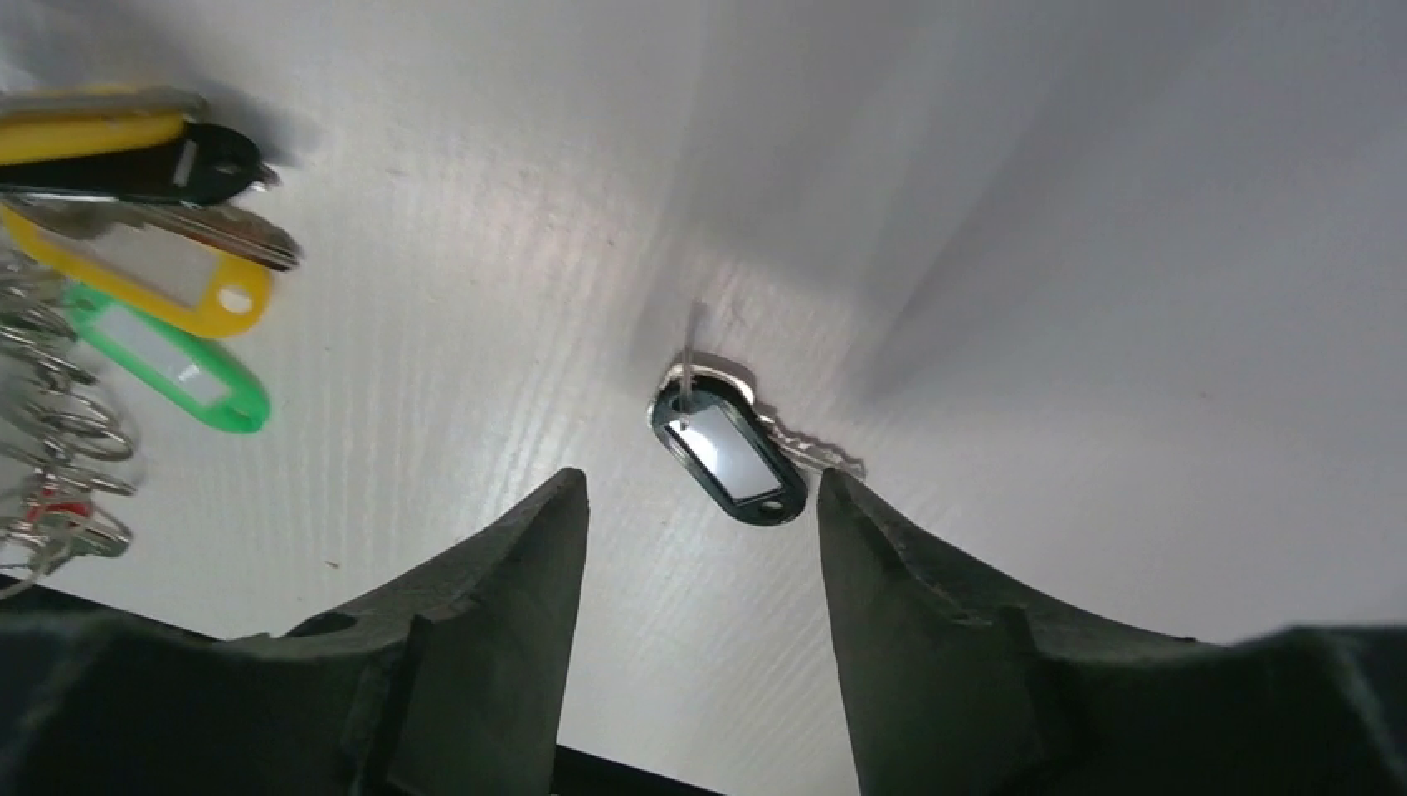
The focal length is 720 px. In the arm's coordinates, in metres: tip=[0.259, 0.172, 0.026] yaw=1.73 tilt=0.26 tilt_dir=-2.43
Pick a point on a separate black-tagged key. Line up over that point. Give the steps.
Separate black-tagged key: pixel (715, 438)
Spot straight below the gripper: (712, 425)
Error right in the image ≈ 0.001 m
Error up in the image ≈ -0.004 m
Image right, in the arm's axes = (cos(yaw), sin(yaw)) = (cos(1.73), sin(1.73)) = (-0.159, 0.987)
Image up, in the arm's axes = (-sin(yaw), cos(yaw)) = (-0.987, -0.159)
Move = error right × image right + error up × image up = 0.001 × (-0.159, 0.987) + (-0.004) × (-0.987, -0.159) = (0.004, 0.002) m
Goal = tip + move = (0.259, 0.172) + (0.004, 0.002) = (0.263, 0.174) m
Distance to move = √(0.004² + 0.002²) = 0.004 m
Lined up to begin with (within 0.02 m)? 0.004 < 0.02, so yes
